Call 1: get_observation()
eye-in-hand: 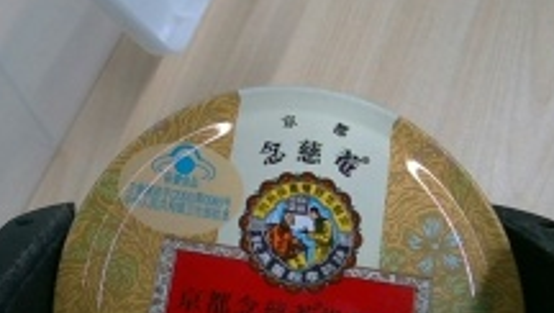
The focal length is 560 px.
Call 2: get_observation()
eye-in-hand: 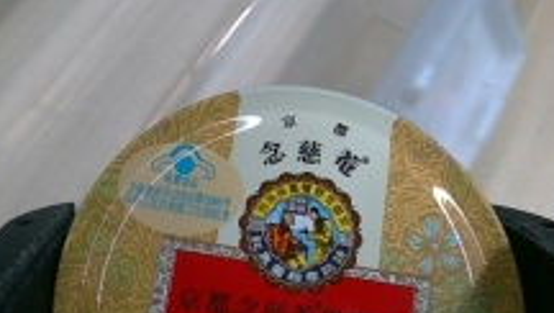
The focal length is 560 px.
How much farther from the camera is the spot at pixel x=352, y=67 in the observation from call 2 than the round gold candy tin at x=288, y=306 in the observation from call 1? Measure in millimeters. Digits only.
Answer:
199
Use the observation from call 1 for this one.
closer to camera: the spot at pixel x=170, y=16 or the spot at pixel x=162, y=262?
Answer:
spot at pixel x=162, y=262
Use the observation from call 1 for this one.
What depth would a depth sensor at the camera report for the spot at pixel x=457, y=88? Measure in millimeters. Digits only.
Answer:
236
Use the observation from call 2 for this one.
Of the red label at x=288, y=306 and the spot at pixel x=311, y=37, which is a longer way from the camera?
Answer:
spot at pixel x=311, y=37
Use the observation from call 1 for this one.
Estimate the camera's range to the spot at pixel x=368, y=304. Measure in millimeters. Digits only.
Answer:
77
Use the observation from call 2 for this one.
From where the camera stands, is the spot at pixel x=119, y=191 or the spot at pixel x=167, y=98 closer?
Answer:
spot at pixel x=119, y=191
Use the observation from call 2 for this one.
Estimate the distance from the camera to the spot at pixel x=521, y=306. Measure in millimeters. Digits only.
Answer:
80
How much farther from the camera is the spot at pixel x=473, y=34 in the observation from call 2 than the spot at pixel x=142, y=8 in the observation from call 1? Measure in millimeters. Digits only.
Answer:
48
